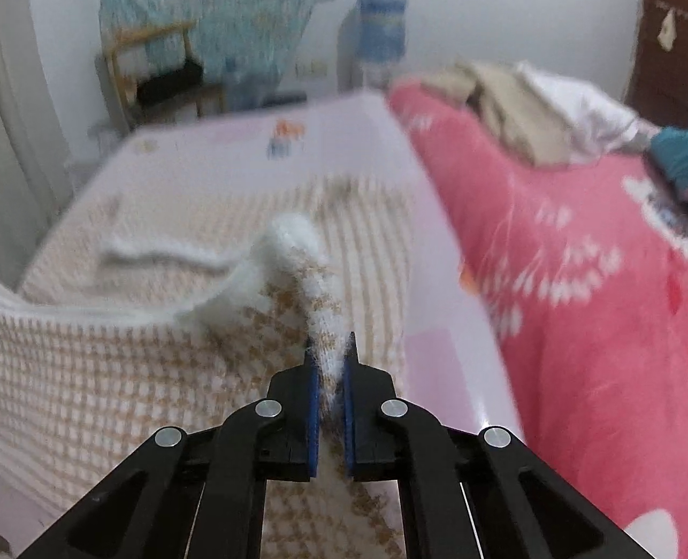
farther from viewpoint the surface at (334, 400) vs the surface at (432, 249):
The surface at (432, 249).
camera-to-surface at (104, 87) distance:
1.25 m.
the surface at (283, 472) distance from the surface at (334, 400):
0.04 m.
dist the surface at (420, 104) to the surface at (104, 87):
1.83 m.
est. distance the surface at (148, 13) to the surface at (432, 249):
1.94 m.
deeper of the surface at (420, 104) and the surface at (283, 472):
The surface at (420, 104).
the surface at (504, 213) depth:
0.32 m.
